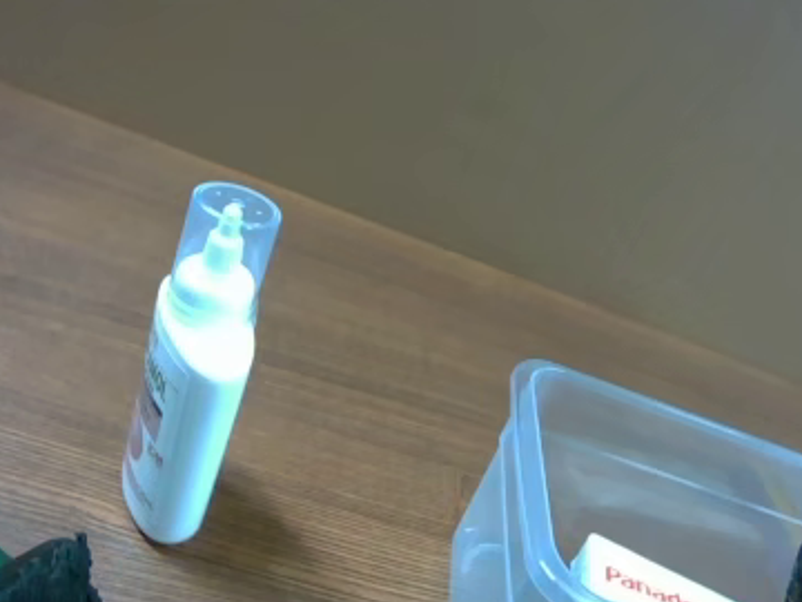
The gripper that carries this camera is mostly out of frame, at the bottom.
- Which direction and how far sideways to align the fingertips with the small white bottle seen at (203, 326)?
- 8.1 centimetres left
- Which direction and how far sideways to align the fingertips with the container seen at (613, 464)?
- 8.0 centimetres right
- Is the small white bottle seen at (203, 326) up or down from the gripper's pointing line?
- down
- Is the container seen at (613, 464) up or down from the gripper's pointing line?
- down
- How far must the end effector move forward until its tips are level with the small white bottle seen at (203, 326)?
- 14.5 centimetres
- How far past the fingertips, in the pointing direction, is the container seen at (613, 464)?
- 20.7 centimetres
